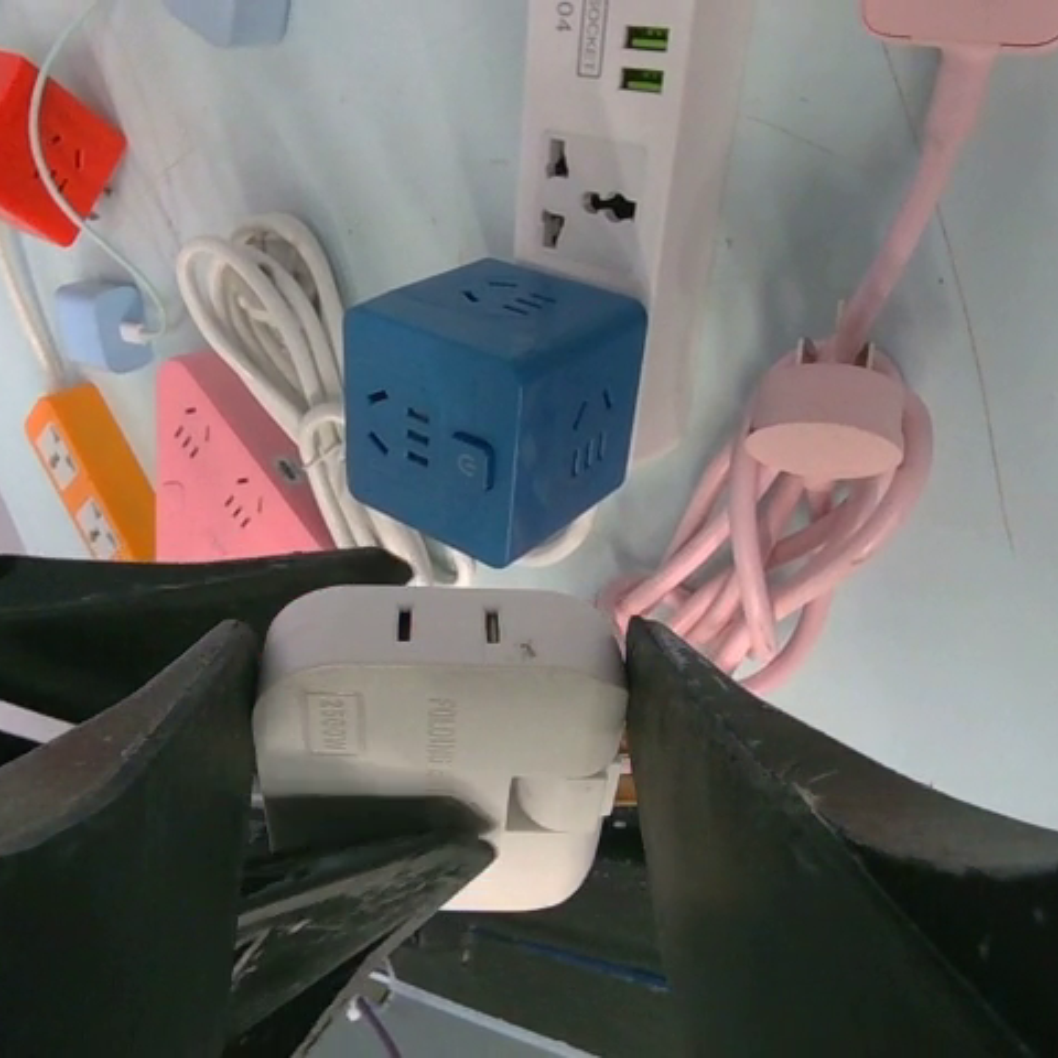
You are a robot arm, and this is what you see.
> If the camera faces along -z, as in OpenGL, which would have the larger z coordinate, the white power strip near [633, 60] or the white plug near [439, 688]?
the white plug
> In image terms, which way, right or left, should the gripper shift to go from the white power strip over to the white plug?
left
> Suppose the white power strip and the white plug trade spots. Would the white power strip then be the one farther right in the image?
no
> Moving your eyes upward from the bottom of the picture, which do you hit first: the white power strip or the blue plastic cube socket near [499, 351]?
the blue plastic cube socket
